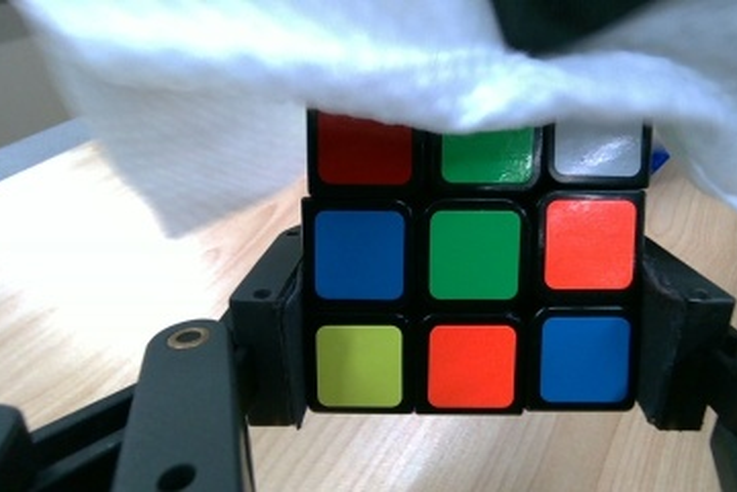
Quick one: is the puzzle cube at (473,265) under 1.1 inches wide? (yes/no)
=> No.
